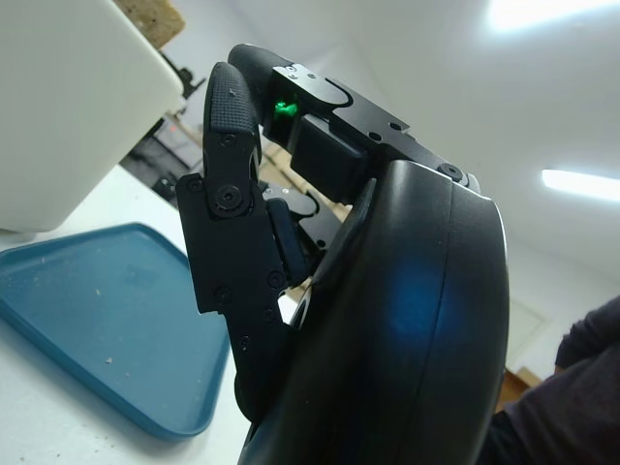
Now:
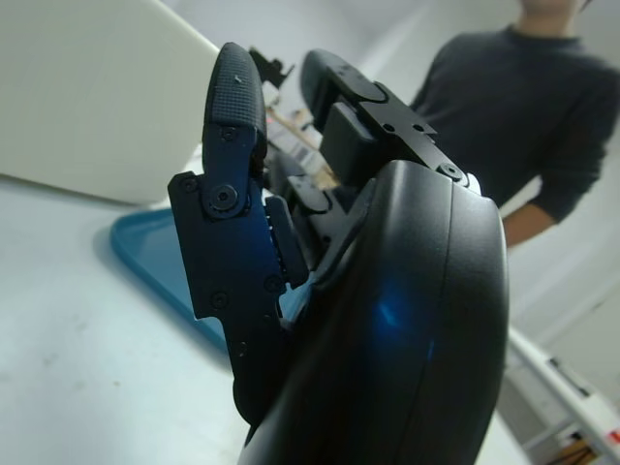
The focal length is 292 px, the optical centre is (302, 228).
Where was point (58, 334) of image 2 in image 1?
out of view
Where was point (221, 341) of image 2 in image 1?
[149, 417]
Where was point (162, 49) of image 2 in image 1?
[94, 48]
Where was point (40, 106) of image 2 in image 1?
out of view
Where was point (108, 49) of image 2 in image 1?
[19, 35]
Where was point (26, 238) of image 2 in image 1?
out of view
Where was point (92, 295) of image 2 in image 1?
out of view
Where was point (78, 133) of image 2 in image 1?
out of view
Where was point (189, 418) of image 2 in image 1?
out of view
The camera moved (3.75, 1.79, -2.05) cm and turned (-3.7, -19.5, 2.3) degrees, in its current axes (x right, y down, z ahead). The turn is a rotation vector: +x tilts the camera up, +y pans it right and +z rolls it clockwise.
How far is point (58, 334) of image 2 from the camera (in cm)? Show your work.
Match in image 1: out of view, so can't triangulate
Depth by eye ≈ 16.0 cm
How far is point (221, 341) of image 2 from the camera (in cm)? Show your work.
Match in image 1: (149, 417)
Lens distortion: small
Corrected for the turn = (149, 417) rotated by (3.7, 19.5, -2.3) degrees = (269, 378)
Parallax in x = 269 - 221 = 48 px
Pixels from centre = 269 - 302 = -33 px
Depth = (focal length × move right - pixels from centre × move ahead) / parallax = (292 × 3.75 - (-33) × (-2.05)) / 48 = (1095 - 67.65) / 48 = 1027.35 / 48 = 21.4 cm
